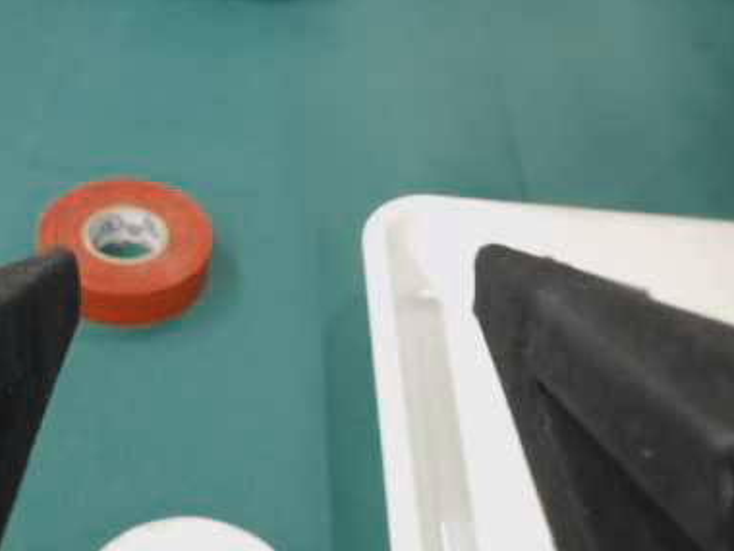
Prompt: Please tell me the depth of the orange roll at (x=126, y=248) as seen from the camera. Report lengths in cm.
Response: 54.0

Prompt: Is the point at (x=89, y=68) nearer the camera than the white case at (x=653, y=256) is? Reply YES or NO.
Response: NO

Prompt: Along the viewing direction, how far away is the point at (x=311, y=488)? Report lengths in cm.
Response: 46.8

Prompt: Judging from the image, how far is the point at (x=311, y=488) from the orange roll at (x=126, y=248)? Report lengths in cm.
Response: 14.3

